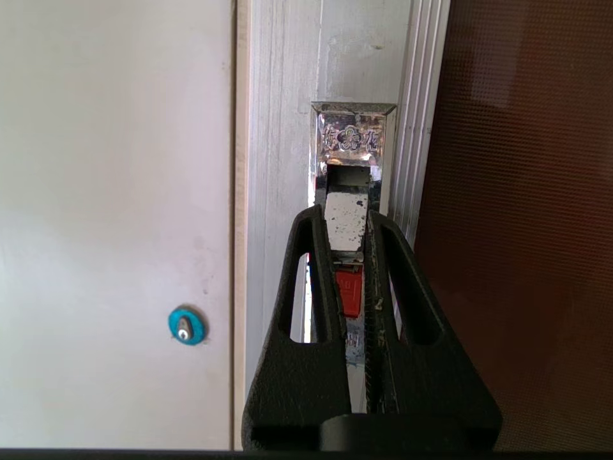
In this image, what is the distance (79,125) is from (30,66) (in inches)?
3.43

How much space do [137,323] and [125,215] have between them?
5.39 inches

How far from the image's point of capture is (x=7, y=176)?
52.8cm

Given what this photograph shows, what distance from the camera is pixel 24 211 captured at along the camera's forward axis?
534 millimetres

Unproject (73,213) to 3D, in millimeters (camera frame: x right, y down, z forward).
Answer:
(-283, -20, 510)

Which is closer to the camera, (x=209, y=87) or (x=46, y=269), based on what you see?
(x=209, y=87)

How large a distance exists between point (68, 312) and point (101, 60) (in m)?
0.322

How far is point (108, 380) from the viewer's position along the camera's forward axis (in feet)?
1.826

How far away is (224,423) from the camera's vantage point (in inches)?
20.26

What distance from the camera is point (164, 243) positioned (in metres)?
0.479

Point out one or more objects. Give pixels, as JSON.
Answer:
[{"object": "shiny latch handle", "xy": [345, 220]}]

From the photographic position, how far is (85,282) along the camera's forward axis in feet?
1.740

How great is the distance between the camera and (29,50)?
470mm

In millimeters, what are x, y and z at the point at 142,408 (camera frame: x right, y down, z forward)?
(-216, 235, 550)

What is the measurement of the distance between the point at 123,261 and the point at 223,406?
0.213 meters

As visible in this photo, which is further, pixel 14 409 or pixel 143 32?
pixel 14 409

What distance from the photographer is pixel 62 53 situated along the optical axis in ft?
1.501
